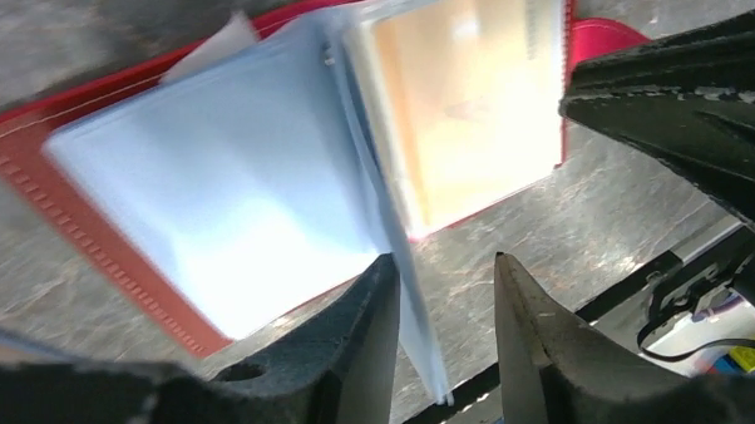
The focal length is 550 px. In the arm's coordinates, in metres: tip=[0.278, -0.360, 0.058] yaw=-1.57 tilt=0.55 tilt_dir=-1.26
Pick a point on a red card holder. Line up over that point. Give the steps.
Red card holder: pixel (11, 137)
Where the gripper would land: (387, 185)
Offset right in the picture ≈ -0.084 m
Offset up in the picture ≈ 0.044 m
Picture right, in the arm's axes = (cos(yaw), sin(yaw)) = (cos(-1.57), sin(-1.57)) = (0.001, -1.000)
Picture up, in the arm's axes = (-sin(yaw), cos(yaw)) = (1.000, 0.001)
Move = offset right · picture right + offset up · picture up = -0.084 · (0.001, -1.000) + 0.044 · (1.000, 0.001) = (0.044, 0.084) m
Goal = tip + move = (0.278, -0.360) + (0.044, 0.084) = (0.322, -0.276) m
Distance to move = √(0.044² + 0.084²) = 0.095 m
Lined up before moving (within 0.02 m)? 0.095 ≥ 0.02, so no
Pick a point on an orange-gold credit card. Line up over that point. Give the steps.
Orange-gold credit card: pixel (465, 54)
Where the gripper would land: (387, 185)
Offset right in the picture ≈ 0.026 m
Offset up in the picture ≈ 0.040 m
Picture right, in the arm's axes = (cos(yaw), sin(yaw)) = (cos(-1.57), sin(-1.57)) = (0.001, -1.000)
Picture up, in the arm's axes = (-sin(yaw), cos(yaw)) = (1.000, 0.001)
Move = offset right · picture right + offset up · picture up = 0.026 · (0.001, -1.000) + 0.040 · (1.000, 0.001) = (0.040, -0.026) m
Goal = tip + move = (0.278, -0.360) + (0.040, -0.026) = (0.318, -0.386) m
Distance to move = √(0.040² + (-0.026)²) = 0.048 m
Lined up before moving (within 0.02 m)? 0.048 ≥ 0.02, so no
